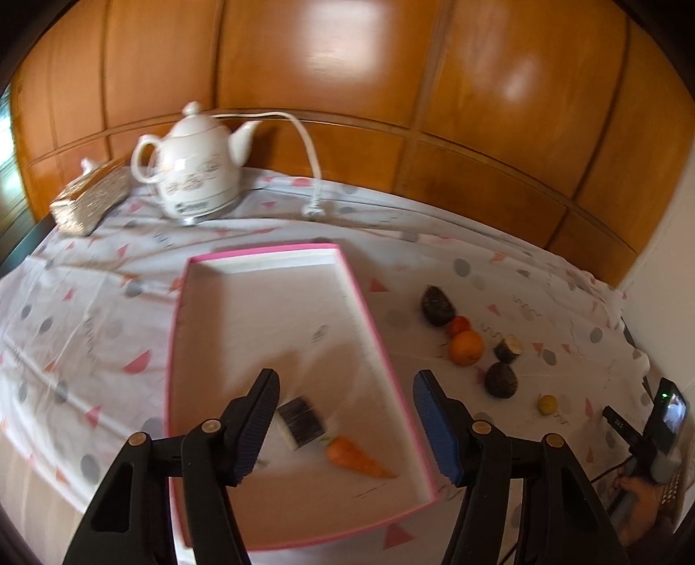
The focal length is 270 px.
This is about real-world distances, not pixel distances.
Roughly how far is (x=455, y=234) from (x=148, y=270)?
49.2cm

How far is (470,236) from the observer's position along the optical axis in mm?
442

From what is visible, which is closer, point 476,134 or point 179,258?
point 179,258

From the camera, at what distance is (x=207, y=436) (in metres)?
0.065

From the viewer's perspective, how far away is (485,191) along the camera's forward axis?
43.5 cm

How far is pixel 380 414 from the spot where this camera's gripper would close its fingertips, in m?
0.113

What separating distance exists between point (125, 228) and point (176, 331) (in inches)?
12.15

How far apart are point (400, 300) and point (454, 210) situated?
277 millimetres

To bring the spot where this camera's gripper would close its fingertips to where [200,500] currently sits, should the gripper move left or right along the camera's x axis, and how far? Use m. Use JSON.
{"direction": "left", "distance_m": 0.034}

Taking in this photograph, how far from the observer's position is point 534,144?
0.338 meters

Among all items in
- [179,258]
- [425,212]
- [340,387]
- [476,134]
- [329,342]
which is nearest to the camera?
[340,387]

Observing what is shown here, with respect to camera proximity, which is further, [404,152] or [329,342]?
[404,152]

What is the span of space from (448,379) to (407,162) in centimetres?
37.6

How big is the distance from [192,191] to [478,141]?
19.14 inches

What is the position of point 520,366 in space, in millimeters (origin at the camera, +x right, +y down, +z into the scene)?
(230, 84, 288)

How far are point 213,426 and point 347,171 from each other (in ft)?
1.575

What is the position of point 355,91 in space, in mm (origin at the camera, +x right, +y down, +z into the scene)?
(18, -352, 343)

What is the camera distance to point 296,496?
0.161m

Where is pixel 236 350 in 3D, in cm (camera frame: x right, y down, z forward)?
(-10.5, 4.6, 23.9)

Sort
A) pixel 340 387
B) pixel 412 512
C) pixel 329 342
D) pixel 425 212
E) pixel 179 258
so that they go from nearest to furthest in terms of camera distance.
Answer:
pixel 412 512 < pixel 340 387 < pixel 329 342 < pixel 179 258 < pixel 425 212

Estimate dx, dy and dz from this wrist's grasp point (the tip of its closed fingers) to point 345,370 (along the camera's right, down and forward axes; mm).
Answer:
(1, 28, 114)

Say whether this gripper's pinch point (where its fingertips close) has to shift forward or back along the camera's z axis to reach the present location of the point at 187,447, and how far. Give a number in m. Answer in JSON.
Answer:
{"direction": "back", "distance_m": 0.071}

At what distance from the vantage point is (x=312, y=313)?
28.3 centimetres

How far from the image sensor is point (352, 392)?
9.05 inches

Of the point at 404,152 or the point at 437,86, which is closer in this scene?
the point at 437,86

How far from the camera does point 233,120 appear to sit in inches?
15.34

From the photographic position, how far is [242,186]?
0.450m
